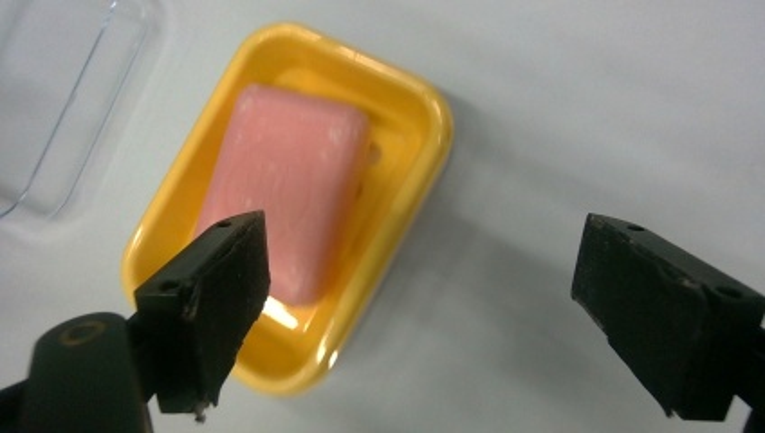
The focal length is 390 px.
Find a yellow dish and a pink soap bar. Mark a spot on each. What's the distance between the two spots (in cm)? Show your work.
Yellow dish: at (287, 58), depth ≈ 16.5 cm
Pink soap bar: at (293, 150), depth ≈ 14.3 cm
Difference in the image plane ≈ 4.3 cm
Depth difference = 16.5 − 14.3 = 2.2 cm
Total distance = √(difference in the image plane² + depth difference²) = √(4.3² + 2.2²) = 4.8 cm
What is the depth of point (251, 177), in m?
0.14
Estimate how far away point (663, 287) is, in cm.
7.0
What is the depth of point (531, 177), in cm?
17.0
